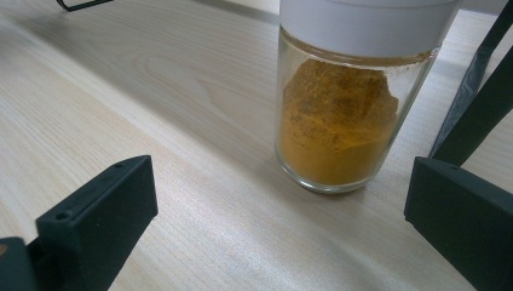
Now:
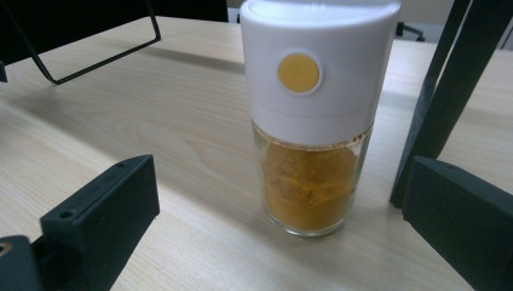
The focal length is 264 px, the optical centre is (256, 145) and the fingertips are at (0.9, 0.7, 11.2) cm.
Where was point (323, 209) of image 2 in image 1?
[349, 157]
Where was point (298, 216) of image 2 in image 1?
[317, 163]
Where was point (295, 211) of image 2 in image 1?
[316, 155]
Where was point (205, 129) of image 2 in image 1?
[219, 70]
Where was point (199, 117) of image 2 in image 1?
[214, 58]
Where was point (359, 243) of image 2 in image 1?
[382, 208]
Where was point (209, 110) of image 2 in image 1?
[226, 53]
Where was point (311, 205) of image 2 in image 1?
[336, 149]
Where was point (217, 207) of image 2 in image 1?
[222, 150]
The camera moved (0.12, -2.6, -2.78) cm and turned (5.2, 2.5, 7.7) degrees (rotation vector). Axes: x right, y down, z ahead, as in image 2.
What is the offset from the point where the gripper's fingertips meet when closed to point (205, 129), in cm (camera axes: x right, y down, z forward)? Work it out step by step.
Same point in image 1: (219, 70)
Lens distortion: small
With the camera's turn undone = (219, 70) rotated by (-5.2, -2.5, -7.7) degrees = (200, 101)
Shift in y = 101 - 129 = -28 px
Pixels from centre = 101 - 145 = -44 px
Depth = (focal length × move down - pixels from centre × move ahead) / shift = (264 × (-2.6) - (-44) × (-2.78)) / (-28) = (-686.4 - 122.32) / (-28) = -808.72 / (-28) = 28.9 cm
Right of the camera = (x - centre x) × depth / focal length = (205 - 256) × 28.9 / 264 = -5.6 cm
Down from the camera = (y - centre y) × depth / focal length = (129 - 145) × 28.9 / 264 = -1.8 cm
From the fingertips = (right, down, depth) - fingertips = (-5.6, -1.8, 28.9) - (0.9, 0.7, 11.2) = (-6.5, -2.5, 17.7) cm
Between the fingers? no
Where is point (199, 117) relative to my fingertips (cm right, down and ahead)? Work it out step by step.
Same point in image 1: (214, 58)
Lens distortion: small
With the camera's turn undone = (214, 58) rotated by (-5.2, -2.5, -7.7) degrees = (194, 90)
Shift in y = 90 - 117 = -27 px
Pixels from centre = 90 - 145 = -55 px
Depth = (focal length × move down - pixels from centre × move ahead) / shift = (264 × (-2.6) - (-55) × (-2.78)) / (-27) = (-686.4 - 152.9) / (-27) = -839.3 / (-27) = 31.1 cm
Right of the camera = (x - centre x) × depth / focal length = (199 - 256) × 31.1 / 264 = -6.7 cm
Down from the camera = (y - centre y) × depth / focal length = (117 - 145) × 31.1 / 264 = -3.3 cm
From the fingertips = (right, down, depth) - fingertips = (-6.7, -3.3, 31.1) - (0.9, 0.7, 11.2) = (-7.6, -4.0, 19.9) cm
Between the fingers? no
